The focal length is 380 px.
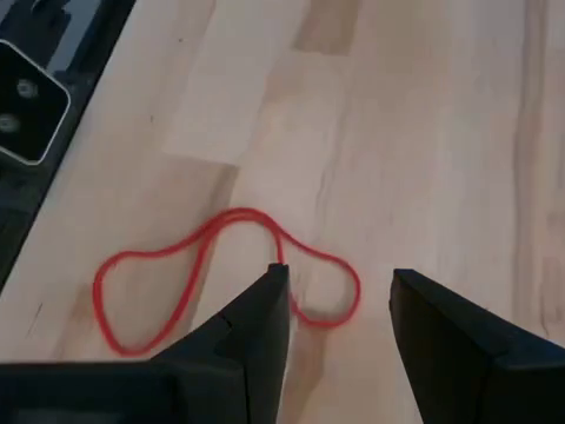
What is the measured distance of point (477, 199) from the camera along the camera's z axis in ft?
0.514

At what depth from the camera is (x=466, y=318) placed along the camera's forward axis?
69 mm

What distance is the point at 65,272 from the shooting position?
18.1cm

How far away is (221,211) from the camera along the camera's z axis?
177 millimetres

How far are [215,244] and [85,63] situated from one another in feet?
0.438

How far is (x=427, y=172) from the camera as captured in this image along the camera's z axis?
6.48 inches

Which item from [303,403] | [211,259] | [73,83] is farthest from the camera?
[73,83]

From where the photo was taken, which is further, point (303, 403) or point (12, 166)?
point (12, 166)

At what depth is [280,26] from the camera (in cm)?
20.5

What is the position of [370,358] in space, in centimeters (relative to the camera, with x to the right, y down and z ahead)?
(3.4, 5.7, 14.5)

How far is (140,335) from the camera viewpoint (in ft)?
0.542

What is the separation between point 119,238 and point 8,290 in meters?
0.056

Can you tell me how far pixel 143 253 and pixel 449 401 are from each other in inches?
5.64

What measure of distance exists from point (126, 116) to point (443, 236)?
16.7 cm

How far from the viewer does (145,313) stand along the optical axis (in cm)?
16.8

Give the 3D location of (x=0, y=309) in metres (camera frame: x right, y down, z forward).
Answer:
(-0.127, 0.044, 0.181)

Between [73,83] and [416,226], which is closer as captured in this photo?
[416,226]
